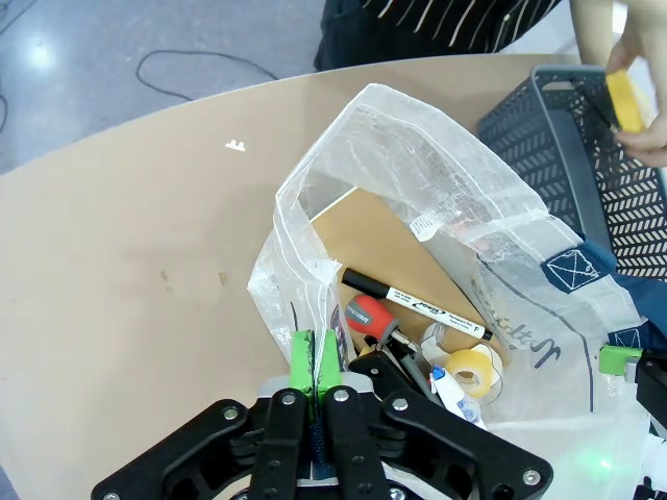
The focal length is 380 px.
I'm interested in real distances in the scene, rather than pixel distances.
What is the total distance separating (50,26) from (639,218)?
6.787 ft

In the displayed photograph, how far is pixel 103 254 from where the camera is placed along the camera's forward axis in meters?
0.336

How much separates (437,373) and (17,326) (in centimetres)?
43.0

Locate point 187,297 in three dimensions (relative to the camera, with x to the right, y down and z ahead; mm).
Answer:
(-144, 41, 352)

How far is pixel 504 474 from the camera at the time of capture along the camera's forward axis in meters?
0.071

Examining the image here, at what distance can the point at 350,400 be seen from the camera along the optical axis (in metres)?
0.103

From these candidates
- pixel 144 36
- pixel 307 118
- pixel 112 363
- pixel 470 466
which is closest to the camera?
pixel 470 466

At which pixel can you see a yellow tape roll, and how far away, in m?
(469,367), 0.291 m

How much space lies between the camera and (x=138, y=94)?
1178 mm

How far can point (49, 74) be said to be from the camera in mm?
1105

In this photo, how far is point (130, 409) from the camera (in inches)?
12.96

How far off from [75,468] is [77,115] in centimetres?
131.1

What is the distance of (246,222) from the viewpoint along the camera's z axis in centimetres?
36.9

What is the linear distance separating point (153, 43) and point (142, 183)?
124.8cm

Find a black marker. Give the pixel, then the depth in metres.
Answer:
[417,304], 0.272 metres

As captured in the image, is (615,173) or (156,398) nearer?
(156,398)

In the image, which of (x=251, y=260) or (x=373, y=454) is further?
(x=251, y=260)

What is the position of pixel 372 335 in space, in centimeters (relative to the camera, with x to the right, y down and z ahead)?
(2.8, 5.8, 26.7)

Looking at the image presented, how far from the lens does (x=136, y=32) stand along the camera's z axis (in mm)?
1189
